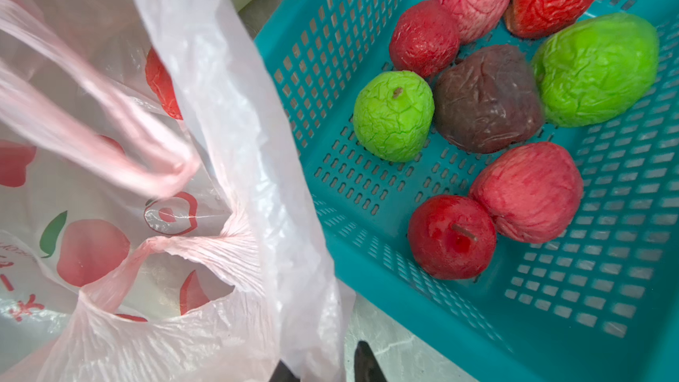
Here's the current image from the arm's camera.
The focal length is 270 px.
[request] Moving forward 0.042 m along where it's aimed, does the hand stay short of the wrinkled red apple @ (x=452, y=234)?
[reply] yes
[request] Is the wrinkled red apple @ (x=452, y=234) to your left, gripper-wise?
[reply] no
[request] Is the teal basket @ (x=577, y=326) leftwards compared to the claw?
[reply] no
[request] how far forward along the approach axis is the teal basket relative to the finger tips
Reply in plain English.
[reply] 0.049 m from the fingertips.
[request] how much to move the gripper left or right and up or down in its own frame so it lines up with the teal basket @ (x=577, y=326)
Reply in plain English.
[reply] Go 0.146 m right and 0.041 m down.
